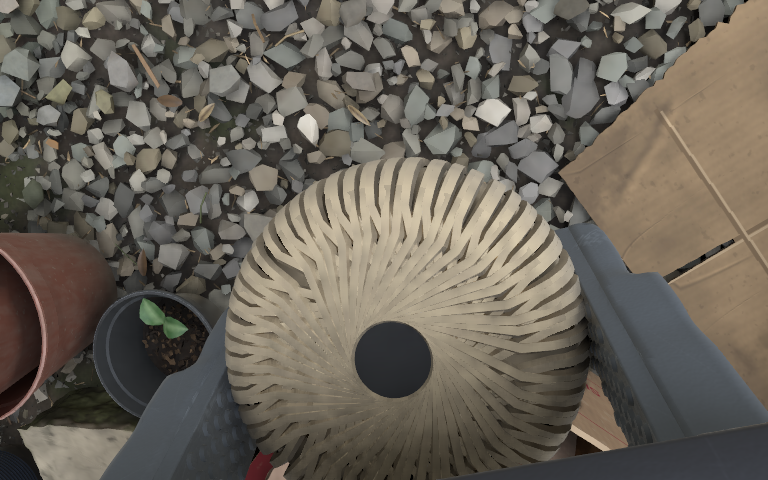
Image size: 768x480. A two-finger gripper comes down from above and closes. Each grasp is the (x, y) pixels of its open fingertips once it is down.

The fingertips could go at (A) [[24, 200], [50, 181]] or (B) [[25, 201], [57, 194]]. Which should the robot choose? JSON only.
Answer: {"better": "A", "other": "blocked"}

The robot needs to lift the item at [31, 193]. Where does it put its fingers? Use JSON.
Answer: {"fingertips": [[10, 200], [69, 182]]}

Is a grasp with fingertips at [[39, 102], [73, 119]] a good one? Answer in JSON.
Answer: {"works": true}

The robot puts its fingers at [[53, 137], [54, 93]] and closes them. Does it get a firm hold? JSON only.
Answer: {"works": false, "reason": "blocked"}

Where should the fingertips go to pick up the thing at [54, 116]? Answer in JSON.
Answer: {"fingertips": [[40, 100], [69, 132]]}

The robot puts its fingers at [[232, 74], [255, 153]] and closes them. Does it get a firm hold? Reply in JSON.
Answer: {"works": false, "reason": "finger_hits_object"}

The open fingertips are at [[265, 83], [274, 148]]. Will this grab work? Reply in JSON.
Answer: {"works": false, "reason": "misses"}

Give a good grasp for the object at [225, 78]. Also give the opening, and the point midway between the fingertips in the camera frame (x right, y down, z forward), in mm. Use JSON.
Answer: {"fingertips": [[223, 110], [233, 53]], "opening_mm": 48, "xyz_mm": [-132, -134, 531]}

